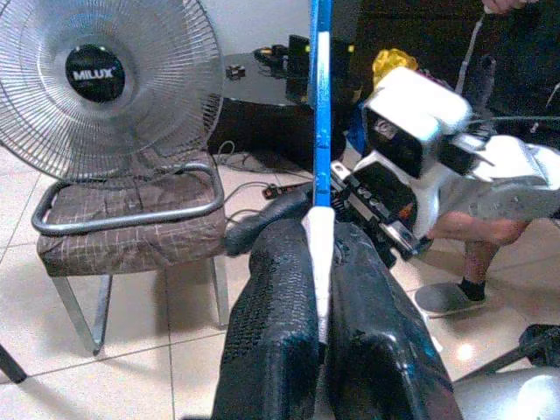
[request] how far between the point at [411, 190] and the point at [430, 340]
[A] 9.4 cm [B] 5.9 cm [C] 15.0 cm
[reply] C
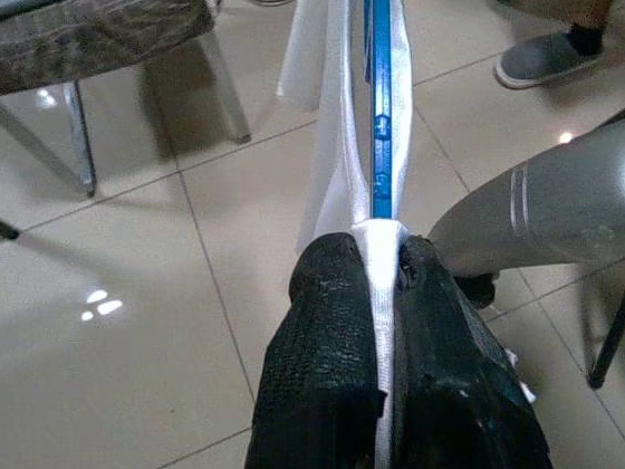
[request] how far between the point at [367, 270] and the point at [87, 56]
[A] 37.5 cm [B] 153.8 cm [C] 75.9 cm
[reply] C
